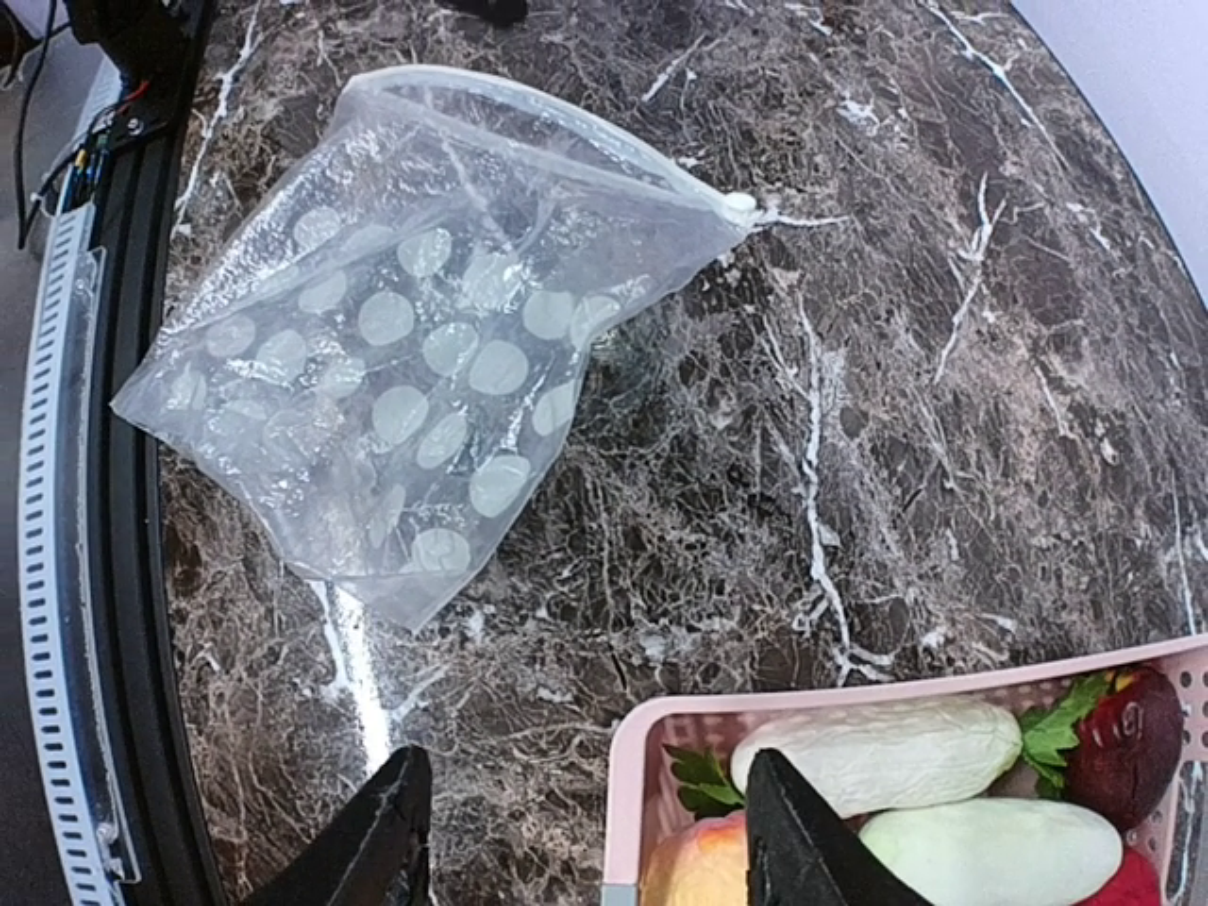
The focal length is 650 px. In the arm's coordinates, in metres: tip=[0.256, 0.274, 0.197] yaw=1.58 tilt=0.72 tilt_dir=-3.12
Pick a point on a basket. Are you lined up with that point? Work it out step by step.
Basket: at (638, 769)
Going straight down, the gripper lands at: (596, 686)
Gap right in the picture ≈ 0.014 m
Gap up in the picture ≈ -0.020 m
Picture right, in the arm's axes = (cos(yaw), sin(yaw)) = (cos(1.58), sin(1.58)) = (-0.009, 1.000)
Picture up, in the arm's axes = (-sin(yaw), cos(yaw)) = (-1.000, -0.009)
Move = gap right × picture right + gap up × picture up = 0.014 × (-0.009, 1.000) + (-0.020) × (-1.000, -0.009) = (0.020, 0.014) m
Target = tip + move = (0.256, 0.274) + (0.020, 0.014) = (0.276, 0.288) m
Length of the move = √(0.020² + 0.014²) = 0.024 m
Lined up (within 0.02 m)? 0.024 ≥ 0.02, so no
